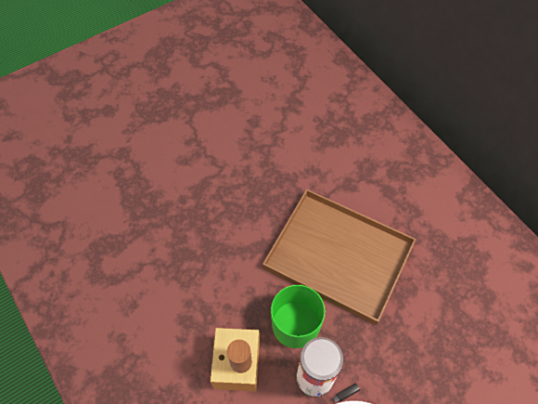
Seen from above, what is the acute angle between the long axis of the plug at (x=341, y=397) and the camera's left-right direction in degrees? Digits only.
28
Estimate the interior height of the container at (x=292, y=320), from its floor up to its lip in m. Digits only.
0.068
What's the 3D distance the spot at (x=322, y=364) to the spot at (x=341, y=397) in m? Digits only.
0.133
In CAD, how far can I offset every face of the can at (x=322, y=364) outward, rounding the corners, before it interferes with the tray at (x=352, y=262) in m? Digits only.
0.090
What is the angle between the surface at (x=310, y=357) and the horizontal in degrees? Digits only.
0
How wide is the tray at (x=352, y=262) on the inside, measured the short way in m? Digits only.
0.151
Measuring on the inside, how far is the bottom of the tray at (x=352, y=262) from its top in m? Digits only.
0.018
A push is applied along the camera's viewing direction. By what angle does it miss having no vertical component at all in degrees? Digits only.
61
